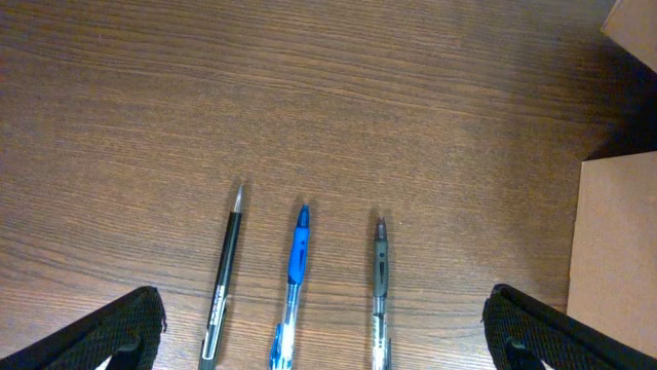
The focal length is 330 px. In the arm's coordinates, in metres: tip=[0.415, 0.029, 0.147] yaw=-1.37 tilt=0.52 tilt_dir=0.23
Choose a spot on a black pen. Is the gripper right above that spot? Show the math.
Black pen: at (218, 308)
Going straight down, the gripper lands at: (331, 243)
Gap right in the picture ≈ -0.081 m
Gap up in the picture ≈ -0.048 m
Picture right, in the arm's axes = (cos(yaw), sin(yaw)) = (cos(-1.37), sin(-1.37)) = (0.199, -0.980)
Picture up, in the arm's axes = (-sin(yaw), cos(yaw)) = (0.980, 0.199)
Move = gap right * picture right + gap up * picture up = -0.081 * (0.199, -0.980) + (-0.048) * (0.980, 0.199) = (-0.063, 0.070) m
New position = tip + move = (0.415, 0.029) + (-0.063, 0.070) = (0.352, 0.099) m
Length of the move = sqrt((-0.063)^2 + 0.070^2) = 0.094 m
Lined up (within 0.02 m)? 0.094 >= 0.02, so no
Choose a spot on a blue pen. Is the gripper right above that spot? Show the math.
Blue pen: at (281, 354)
Going straight down, the gripper lands at: (331, 243)
Gap right in the picture ≈ -0.035 m
Gap up in the picture ≈ -0.080 m
Picture right, in the arm's axes = (cos(yaw), sin(yaw)) = (cos(-1.37), sin(-1.37)) = (0.199, -0.980)
Picture up, in the arm's axes = (-sin(yaw), cos(yaw)) = (0.980, 0.199)
Move = gap right * picture right + gap up * picture up = -0.035 * (0.199, -0.980) + (-0.080) * (0.980, 0.199) = (-0.085, 0.018) m
New position = tip + move = (0.415, 0.029) + (-0.085, 0.018) = (0.330, 0.047) m
Length of the move = sqrt((-0.085)^2 + 0.018^2) = 0.087 m
Lined up (within 0.02 m)? 0.087 >= 0.02, so no
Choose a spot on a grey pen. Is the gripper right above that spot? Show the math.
Grey pen: at (380, 292)
Going straight down, the gripper lands at: (331, 243)
Gap right in the picture ≈ 0.037 m
Gap up in the picture ≈ -0.034 m
Picture right, in the arm's axes = (cos(yaw), sin(yaw)) = (cos(-1.37), sin(-1.37)) = (0.199, -0.980)
Picture up, in the arm's axes = (-sin(yaw), cos(yaw)) = (0.980, 0.199)
Move = gap right * picture right + gap up * picture up = 0.037 * (0.199, -0.980) + (-0.034) * (0.980, 0.199) = (-0.026, -0.043) m
New position = tip + move = (0.415, 0.029) + (-0.026, -0.043) = (0.389, -0.014) m
Length of the move = sqrt((-0.026)^2 + (-0.043)^2) = 0.050 m
Lined up (within 0.02 m)? 0.050 >= 0.02, so no
